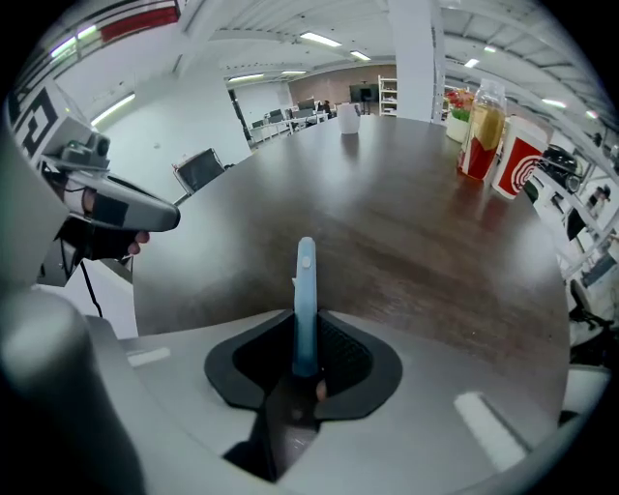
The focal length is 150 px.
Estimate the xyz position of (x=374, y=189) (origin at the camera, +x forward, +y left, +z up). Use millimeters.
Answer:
(188, -93, 76)

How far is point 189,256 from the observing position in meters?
0.184

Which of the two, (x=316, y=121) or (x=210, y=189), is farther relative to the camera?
(x=316, y=121)

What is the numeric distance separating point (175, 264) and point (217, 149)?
371.1 cm

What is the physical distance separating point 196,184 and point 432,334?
333.7 centimetres

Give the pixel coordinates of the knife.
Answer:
[304, 300]

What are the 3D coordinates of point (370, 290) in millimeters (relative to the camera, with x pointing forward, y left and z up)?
(110, -50, -38)

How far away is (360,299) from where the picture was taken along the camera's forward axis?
108mm

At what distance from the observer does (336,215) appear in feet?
0.562

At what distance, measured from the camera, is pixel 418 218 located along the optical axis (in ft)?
0.469

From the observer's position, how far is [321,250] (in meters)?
0.144

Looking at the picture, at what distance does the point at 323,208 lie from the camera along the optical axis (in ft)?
0.602

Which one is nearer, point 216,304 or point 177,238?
point 216,304

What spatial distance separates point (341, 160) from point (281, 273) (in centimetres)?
24.9

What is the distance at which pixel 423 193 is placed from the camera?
0.546 ft

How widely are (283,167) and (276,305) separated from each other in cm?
28.6

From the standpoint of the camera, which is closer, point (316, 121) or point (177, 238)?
point (177, 238)

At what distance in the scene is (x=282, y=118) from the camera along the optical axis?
3.800 metres
